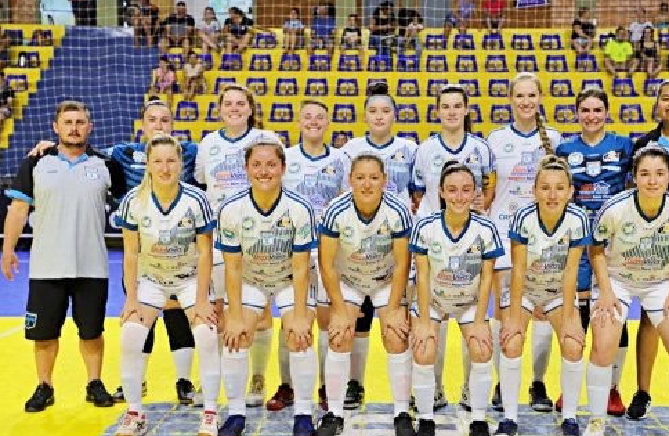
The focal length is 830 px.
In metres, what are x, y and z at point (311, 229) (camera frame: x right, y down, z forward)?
(-0.13, 0.06, 4.67)

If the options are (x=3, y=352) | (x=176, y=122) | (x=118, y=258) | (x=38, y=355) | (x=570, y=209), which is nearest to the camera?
(x=570, y=209)

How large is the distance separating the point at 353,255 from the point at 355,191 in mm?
369

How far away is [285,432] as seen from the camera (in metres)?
4.70

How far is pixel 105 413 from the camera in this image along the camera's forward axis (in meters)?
5.17

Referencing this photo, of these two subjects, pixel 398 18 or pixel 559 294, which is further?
pixel 398 18

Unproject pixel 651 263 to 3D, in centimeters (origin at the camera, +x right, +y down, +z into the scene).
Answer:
(176, 25, 449)

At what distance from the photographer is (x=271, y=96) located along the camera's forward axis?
15.5 metres

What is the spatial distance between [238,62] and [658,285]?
42.0ft

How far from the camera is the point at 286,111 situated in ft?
48.9

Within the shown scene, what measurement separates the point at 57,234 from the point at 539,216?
9.77ft

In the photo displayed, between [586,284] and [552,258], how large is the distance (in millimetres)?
585

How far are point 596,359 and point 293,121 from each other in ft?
35.3

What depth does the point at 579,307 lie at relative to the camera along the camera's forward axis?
200 inches

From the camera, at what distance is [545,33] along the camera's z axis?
16636mm

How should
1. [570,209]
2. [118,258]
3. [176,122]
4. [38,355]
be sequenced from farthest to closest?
[176,122] → [118,258] → [38,355] → [570,209]

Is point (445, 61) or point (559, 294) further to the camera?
point (445, 61)

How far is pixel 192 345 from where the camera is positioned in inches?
209

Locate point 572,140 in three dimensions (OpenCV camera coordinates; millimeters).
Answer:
(1455, -473, 4988)

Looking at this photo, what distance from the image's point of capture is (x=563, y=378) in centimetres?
456

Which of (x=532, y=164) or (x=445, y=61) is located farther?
(x=445, y=61)

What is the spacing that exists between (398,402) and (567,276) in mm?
1187

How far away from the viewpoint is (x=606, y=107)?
192 inches
